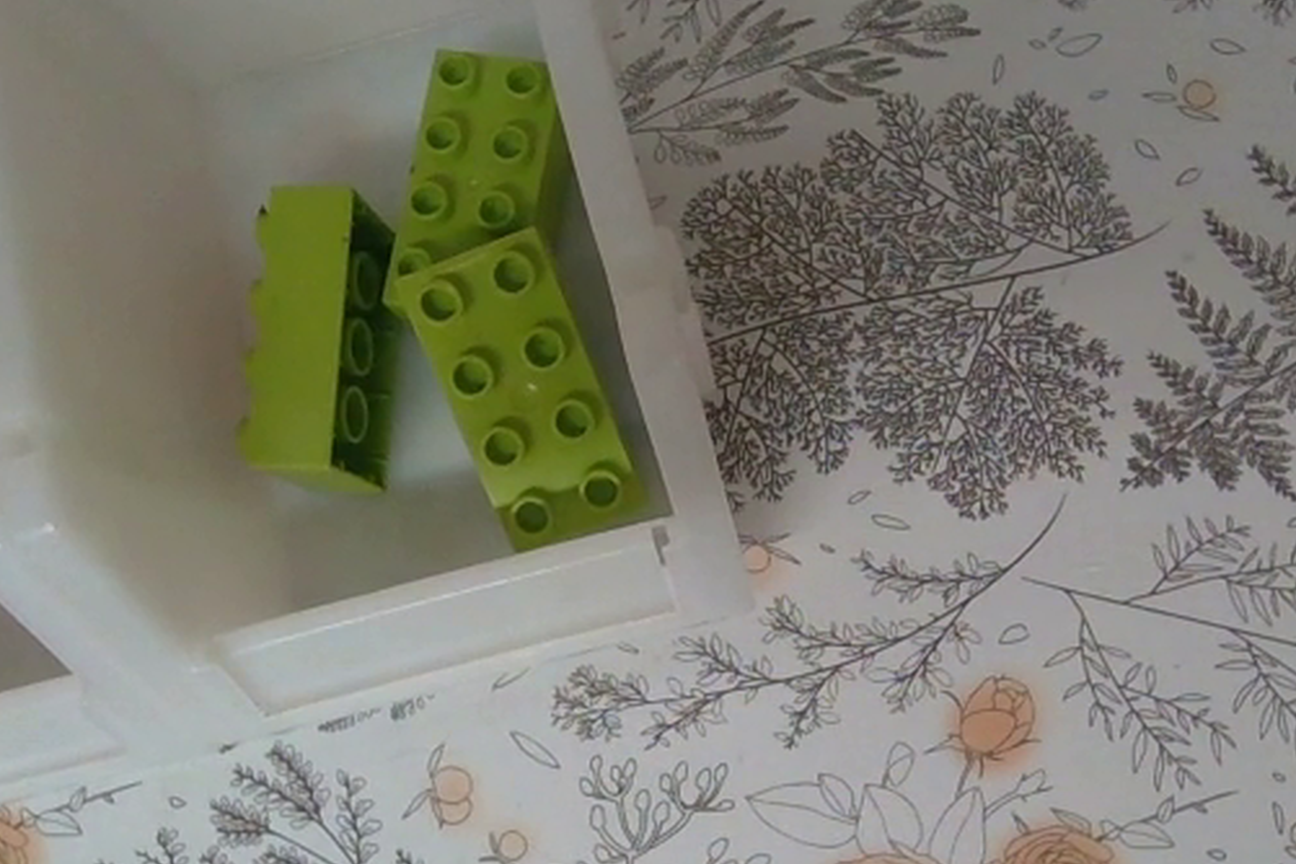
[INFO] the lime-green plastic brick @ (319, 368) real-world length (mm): 66
